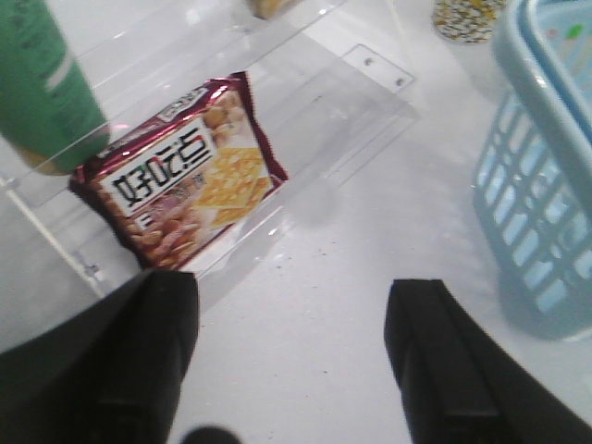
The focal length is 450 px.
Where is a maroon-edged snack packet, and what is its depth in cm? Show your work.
Location: (173, 184)
Endpoints: (113, 228), (259, 126)
Span in the image = √((259 - 113)² + (228 - 126)²) = 178 px
Actual span ≈ 13.7 cm
Distance from the camera = focal length · actual span / span in the image = 450 · 13.7 / 178 = 34.6 cm
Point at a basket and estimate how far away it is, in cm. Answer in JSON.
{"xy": [533, 178], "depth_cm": 29.9}
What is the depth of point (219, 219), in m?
0.382
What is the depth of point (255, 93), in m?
0.505
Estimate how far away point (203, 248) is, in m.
0.384
